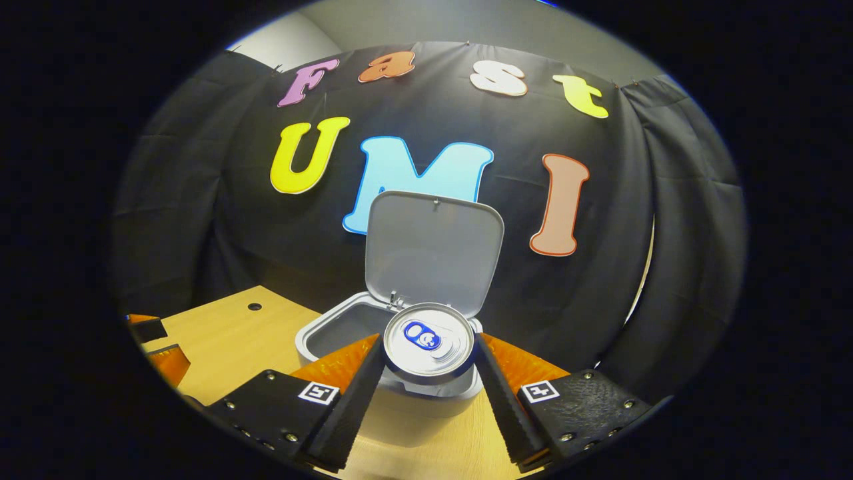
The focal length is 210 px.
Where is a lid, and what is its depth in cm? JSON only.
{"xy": [434, 234], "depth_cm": 28.4}
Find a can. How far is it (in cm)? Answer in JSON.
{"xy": [428, 339], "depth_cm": 12.6}
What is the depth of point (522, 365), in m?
0.091
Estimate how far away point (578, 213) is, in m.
0.458
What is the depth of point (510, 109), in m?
0.438
